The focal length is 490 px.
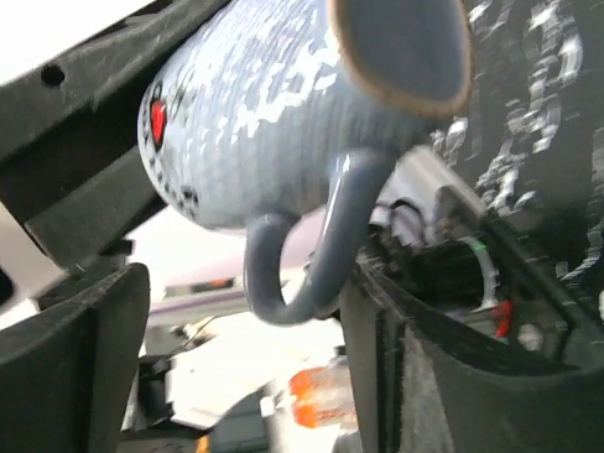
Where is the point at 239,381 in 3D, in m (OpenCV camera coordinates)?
(-0.057, 0.140, 0.440)

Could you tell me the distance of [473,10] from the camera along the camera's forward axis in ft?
1.32

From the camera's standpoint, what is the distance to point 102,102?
153 mm

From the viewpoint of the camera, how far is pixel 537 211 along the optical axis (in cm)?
36.1

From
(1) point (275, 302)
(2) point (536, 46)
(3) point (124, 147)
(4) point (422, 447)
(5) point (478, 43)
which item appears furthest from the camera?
(5) point (478, 43)

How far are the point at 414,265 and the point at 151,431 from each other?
0.934 feet

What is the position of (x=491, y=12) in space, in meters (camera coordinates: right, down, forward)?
(0.146, -0.164, 0.378)

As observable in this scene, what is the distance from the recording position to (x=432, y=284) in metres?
0.40

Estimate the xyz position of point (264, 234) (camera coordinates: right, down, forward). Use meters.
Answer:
(-0.008, 0.002, 0.105)

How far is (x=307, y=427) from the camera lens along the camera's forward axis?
871 millimetres

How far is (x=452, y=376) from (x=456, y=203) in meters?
0.42

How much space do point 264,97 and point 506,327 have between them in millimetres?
384

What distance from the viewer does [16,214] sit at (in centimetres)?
15.2

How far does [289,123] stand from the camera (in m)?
0.09

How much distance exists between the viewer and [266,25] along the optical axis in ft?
0.31

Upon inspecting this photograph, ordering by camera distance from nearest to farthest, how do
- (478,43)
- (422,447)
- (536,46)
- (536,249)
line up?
1. (422,447)
2. (536,46)
3. (536,249)
4. (478,43)

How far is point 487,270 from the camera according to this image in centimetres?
41.0

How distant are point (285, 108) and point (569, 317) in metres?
0.33

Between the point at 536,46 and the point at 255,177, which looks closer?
the point at 255,177

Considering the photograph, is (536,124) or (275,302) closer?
(275,302)

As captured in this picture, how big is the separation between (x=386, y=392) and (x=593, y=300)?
27.4cm

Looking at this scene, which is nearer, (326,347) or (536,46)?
(536,46)

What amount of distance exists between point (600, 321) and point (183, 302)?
52.7 cm
